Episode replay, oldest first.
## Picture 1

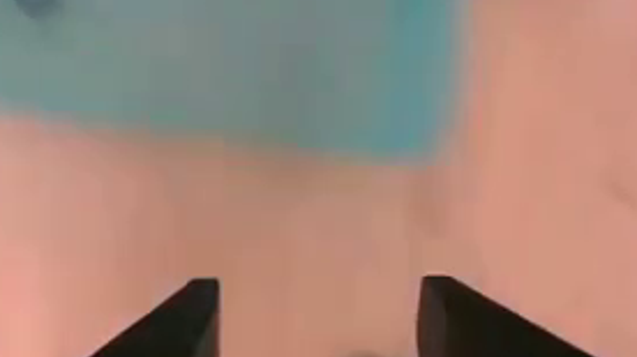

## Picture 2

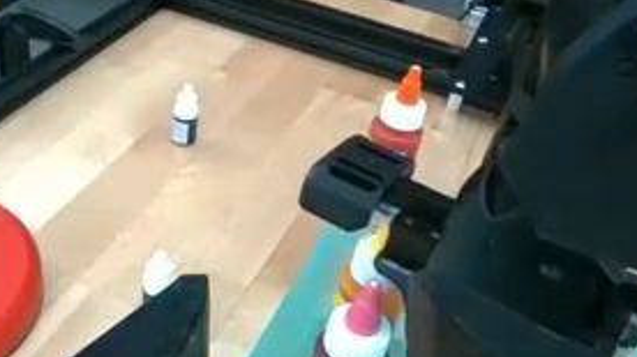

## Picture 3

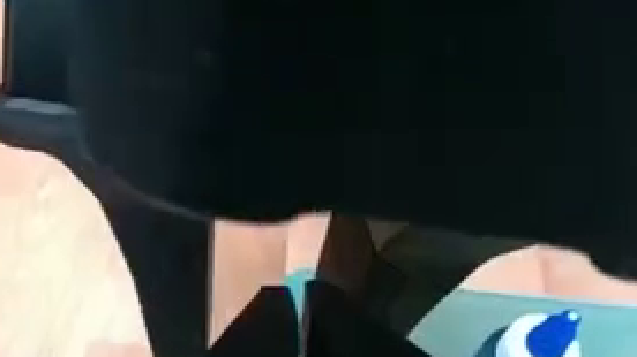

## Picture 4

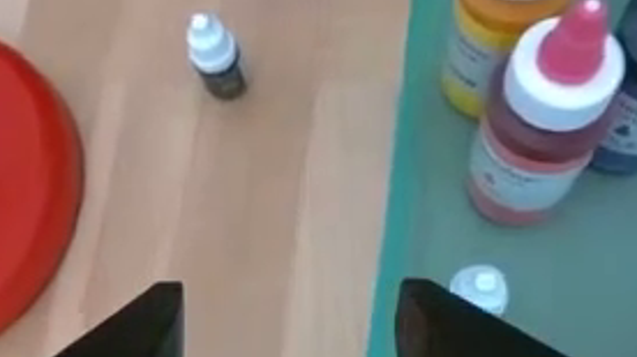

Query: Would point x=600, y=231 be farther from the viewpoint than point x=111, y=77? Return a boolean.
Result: False
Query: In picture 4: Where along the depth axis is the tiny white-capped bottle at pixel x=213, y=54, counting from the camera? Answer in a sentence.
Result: The range from the camera to the tiny white-capped bottle at pixel x=213, y=54 is 284 mm.
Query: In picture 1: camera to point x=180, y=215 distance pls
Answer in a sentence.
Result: As far as I can tell, point x=180, y=215 is 293 mm from the camera.
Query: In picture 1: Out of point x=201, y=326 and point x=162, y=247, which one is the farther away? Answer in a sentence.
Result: Given point x=201, y=326 and point x=162, y=247, the farther one from the lens is point x=162, y=247.
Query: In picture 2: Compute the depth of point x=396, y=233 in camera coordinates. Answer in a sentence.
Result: Point x=396, y=233 lies at roughly 325 mm from the camera.
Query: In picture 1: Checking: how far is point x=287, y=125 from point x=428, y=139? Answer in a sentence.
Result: Measured in 3D, the distance from point x=287, y=125 to point x=428, y=139 is 60 mm.
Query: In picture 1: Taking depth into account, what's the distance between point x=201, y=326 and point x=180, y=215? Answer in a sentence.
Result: distance from point x=201, y=326 to point x=180, y=215 is roughly 212 mm
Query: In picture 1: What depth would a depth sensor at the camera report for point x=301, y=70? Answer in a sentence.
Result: The z-distance from the camera to point x=301, y=70 is 307 mm.
